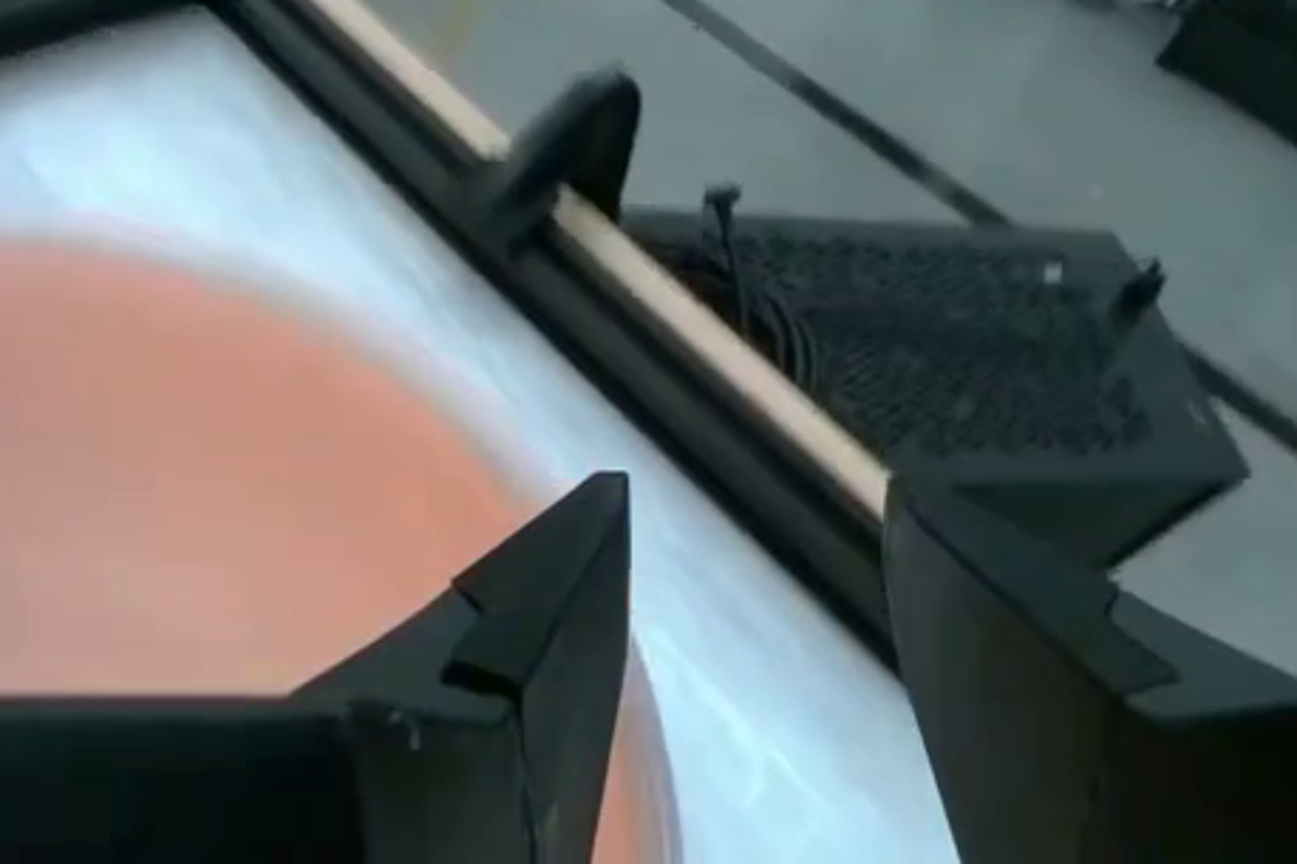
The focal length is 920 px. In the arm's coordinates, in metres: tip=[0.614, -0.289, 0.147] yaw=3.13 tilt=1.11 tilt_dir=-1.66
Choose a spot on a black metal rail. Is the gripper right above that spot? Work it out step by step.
Black metal rail: at (596, 270)
Going straight down, the gripper lands at: (615, 854)
Offset right in the picture: about -0.015 m
Offset up in the picture: about 0.171 m
Picture right, in the arm's axes = (cos(yaw), sin(yaw)) = (cos(3.13), sin(3.13)) = (-1.000, 0.012)
Picture up, in the arm's axes = (-sin(yaw), cos(yaw)) = (-0.012, -1.000)
Move = offset right * picture right + offset up * picture up = -0.015 * (-1.000, 0.012) + 0.171 * (-0.012, -1.000) = (0.013, -0.171) m
Goal = tip + move = (0.614, -0.289) + (0.013, -0.171) = (0.627, -0.460) m
Length of the move = sqrt(0.013^2 + (-0.171)^2) = 0.171 m
Lined up (within 0.02 m)? 0.171 >= 0.02, so no
